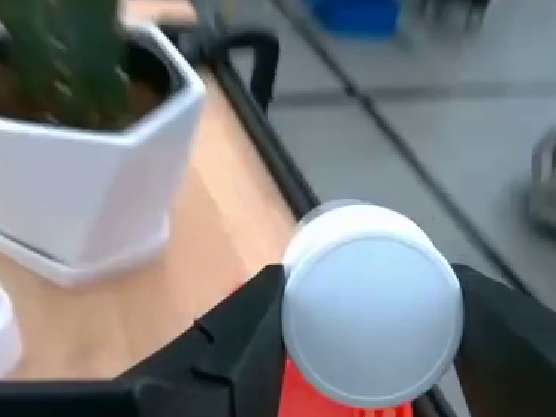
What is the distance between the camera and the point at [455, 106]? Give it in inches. 90.7
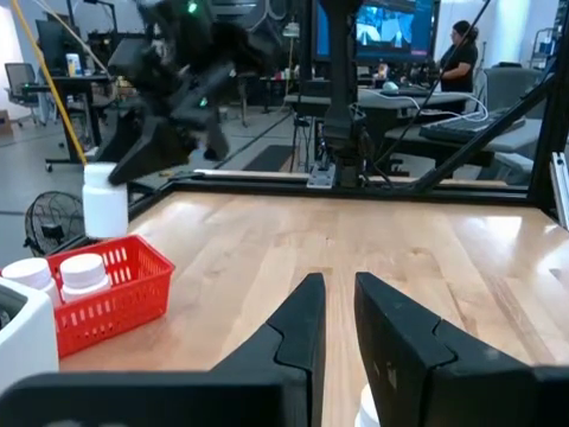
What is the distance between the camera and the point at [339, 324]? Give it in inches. 15.5
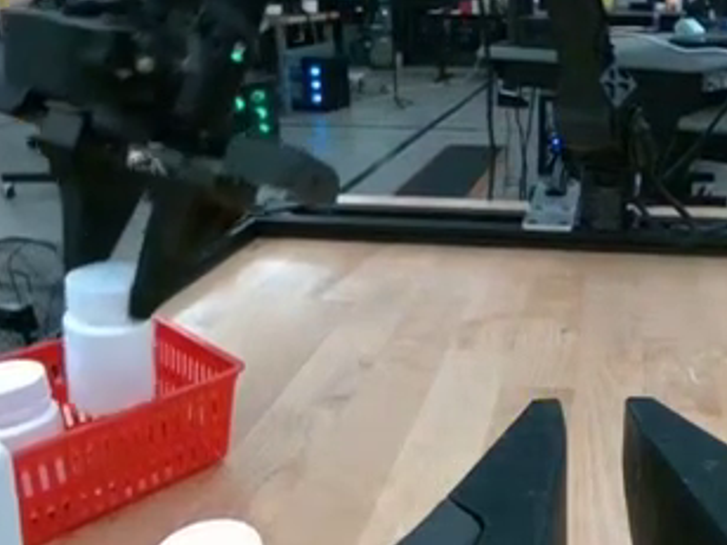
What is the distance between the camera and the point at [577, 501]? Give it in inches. 15.0
